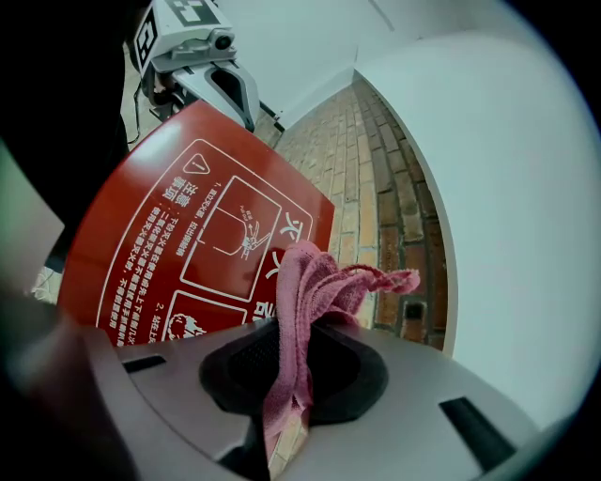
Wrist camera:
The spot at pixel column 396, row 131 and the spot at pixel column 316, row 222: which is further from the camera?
Of the spot at pixel column 396, row 131 and the spot at pixel column 316, row 222, the more distant from the viewpoint is the spot at pixel column 396, row 131.
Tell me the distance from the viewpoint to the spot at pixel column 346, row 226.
Along the camera's viewing axis, the spot at pixel column 346, row 226 is 428 millimeters out.
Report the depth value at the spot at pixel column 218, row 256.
From the viewpoint of this photo, the spot at pixel column 218, row 256 is 84 millimeters away.
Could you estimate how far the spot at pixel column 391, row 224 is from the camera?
In camera coordinates, the spot at pixel column 391, row 224 has a depth of 329 millimeters.
